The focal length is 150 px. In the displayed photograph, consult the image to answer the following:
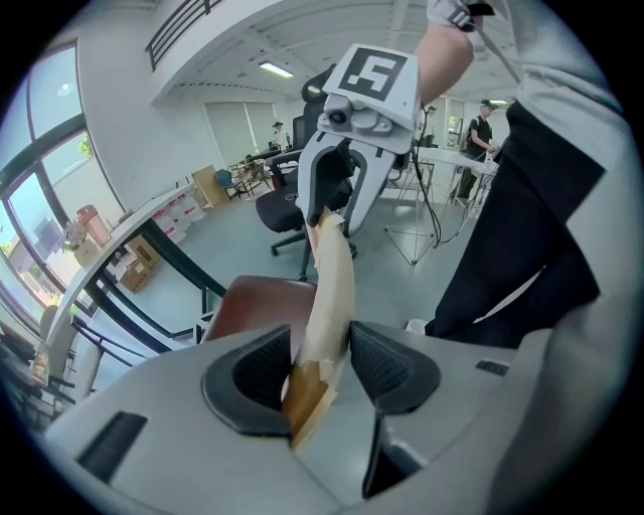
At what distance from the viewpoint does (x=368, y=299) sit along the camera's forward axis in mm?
856

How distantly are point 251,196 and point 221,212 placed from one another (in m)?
1.212

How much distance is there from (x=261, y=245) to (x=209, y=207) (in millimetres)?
2299

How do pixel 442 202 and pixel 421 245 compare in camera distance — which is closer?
pixel 421 245

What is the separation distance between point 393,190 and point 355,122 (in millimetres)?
2078

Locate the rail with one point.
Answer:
(185, 28)

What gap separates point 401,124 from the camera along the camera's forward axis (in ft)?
0.363

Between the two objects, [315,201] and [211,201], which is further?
[211,201]

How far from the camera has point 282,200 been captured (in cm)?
92.3

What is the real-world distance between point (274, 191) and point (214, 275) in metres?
0.925

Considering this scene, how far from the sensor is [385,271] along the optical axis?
973 millimetres

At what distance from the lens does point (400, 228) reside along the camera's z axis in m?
1.260

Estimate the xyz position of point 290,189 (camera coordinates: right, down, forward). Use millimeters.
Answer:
(-208, -463, 1039)

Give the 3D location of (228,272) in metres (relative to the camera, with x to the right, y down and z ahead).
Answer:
(-0.798, 0.167, 1.220)

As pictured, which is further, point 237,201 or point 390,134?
point 237,201

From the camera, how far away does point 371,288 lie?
2.970 ft

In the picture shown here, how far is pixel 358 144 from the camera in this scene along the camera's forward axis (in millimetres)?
138

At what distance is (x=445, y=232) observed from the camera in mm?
1170
